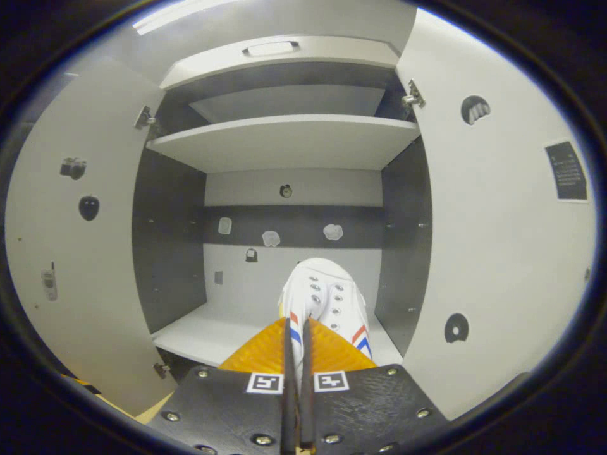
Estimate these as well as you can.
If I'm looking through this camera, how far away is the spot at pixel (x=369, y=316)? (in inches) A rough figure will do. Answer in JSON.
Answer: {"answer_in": 19}
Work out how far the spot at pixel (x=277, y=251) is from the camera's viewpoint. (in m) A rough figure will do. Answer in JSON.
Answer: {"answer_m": 0.50}
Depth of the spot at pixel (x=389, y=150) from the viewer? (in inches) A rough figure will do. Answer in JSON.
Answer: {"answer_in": 13}
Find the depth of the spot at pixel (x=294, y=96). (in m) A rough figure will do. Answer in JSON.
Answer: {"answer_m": 0.37}
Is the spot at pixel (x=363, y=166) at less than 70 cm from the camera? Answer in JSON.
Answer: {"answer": true}
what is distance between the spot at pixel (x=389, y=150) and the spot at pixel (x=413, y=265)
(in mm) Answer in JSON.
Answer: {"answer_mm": 246}
